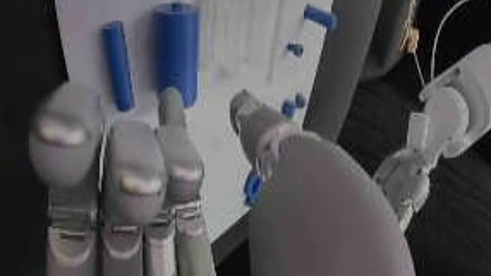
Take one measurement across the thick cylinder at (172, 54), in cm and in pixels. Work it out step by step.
True size ≈ 3.0 cm
Edge pixels: (155, 54), (198, 54)
Size in the image = 198 - 155 = 43 px
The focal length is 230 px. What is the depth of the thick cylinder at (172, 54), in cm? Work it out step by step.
Distance from the camera = focal length × true size / size in the image = 230 × 3.0 / 43 = 16.0 cm
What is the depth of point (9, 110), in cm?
11.3
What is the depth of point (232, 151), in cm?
30.5
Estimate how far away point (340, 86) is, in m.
0.538
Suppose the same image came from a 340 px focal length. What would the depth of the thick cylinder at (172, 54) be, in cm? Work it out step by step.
Distance from the camera = focal length × true size / size in the image = 340 × 3.0 / 43 = 23.7 cm
